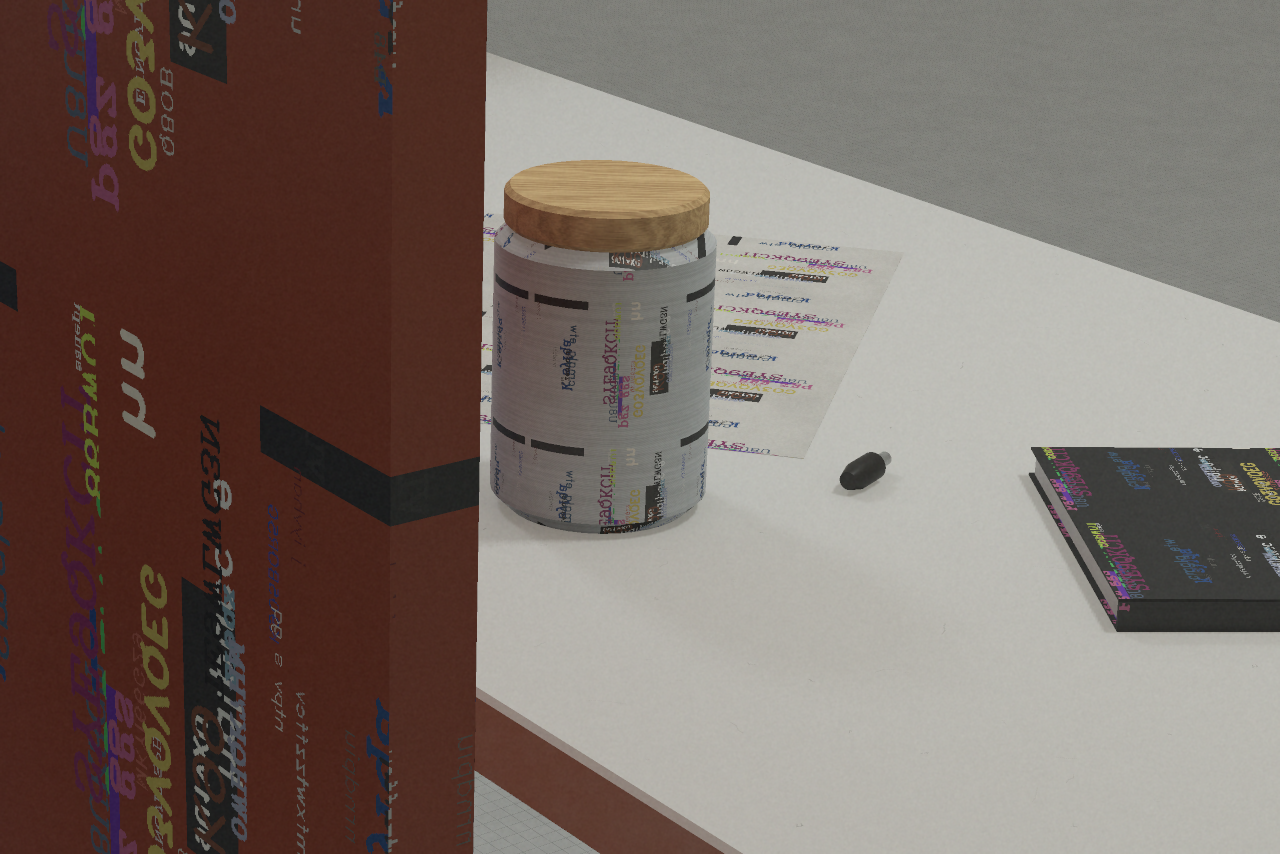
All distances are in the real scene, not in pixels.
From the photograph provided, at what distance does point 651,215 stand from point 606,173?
0.05m

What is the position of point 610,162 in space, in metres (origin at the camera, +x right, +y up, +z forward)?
(-0.011, 0.098, 1.074)

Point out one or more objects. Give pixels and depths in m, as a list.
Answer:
- plug (864, 470): 1.099 m

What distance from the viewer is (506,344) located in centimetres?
104.2

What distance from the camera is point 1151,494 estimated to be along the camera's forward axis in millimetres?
1078

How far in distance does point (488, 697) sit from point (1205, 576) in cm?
26.1

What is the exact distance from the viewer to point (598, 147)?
1577mm

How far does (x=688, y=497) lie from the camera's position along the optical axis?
1.06 meters

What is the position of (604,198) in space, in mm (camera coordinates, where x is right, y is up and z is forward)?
(-13, 81, 1027)

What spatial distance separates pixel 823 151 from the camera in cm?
449.0

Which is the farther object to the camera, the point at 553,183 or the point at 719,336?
the point at 719,336

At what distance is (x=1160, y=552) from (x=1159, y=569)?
0.053ft

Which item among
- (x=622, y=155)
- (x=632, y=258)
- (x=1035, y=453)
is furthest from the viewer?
(x=622, y=155)

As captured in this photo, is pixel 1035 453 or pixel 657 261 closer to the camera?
pixel 657 261

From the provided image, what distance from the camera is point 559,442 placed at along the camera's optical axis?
3.404 ft

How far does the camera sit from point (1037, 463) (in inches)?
44.06

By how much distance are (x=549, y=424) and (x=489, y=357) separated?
203 mm

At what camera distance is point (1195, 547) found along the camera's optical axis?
1.03 meters
